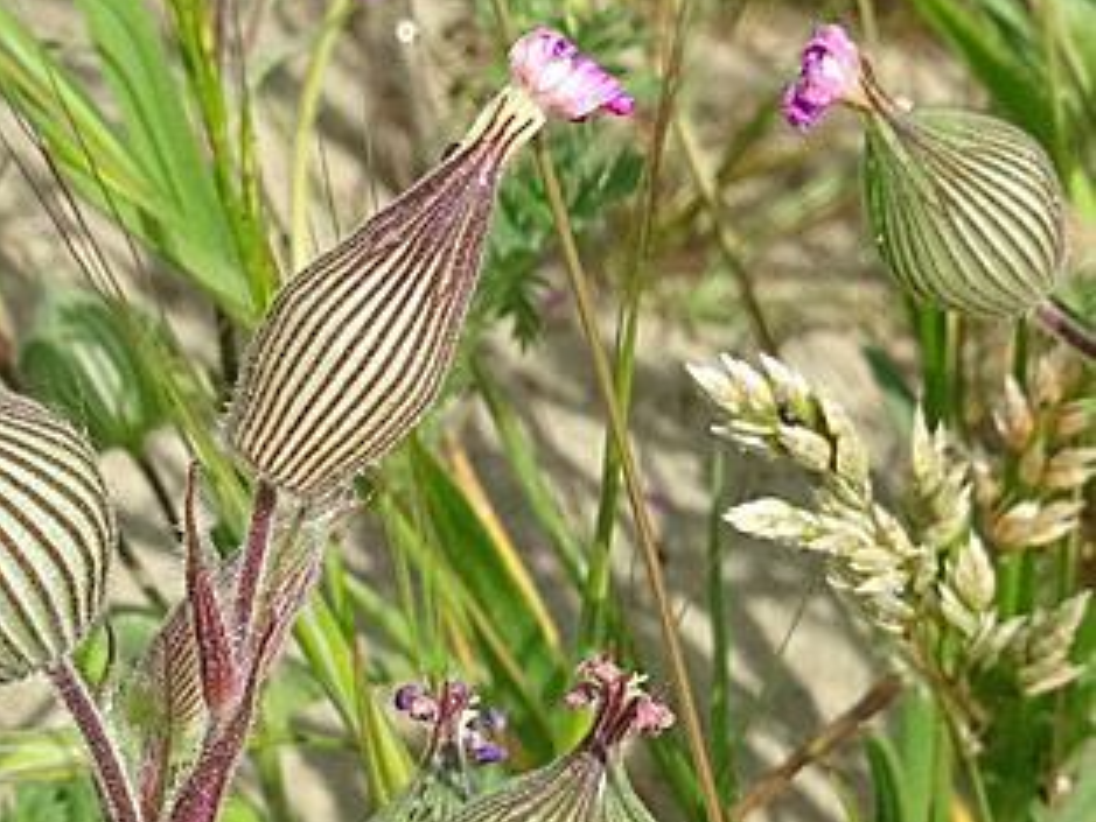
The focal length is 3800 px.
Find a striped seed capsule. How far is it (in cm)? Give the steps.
Location: (393, 295)
Edge pixels: (264, 477), (572, 47)
Span in pixels = sqrt((572 - 264)**2 + (477 - 47)**2) = 529 px
Actual span ~ 2.3 cm
Distance = focal length * actual span / span in pixels = 3800 * 2.3 / 529 = 16.5 cm
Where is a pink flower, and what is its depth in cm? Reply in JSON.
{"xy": [562, 78], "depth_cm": 16.5}
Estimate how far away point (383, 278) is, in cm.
16.8
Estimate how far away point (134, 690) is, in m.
0.182
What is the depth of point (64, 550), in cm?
16.9
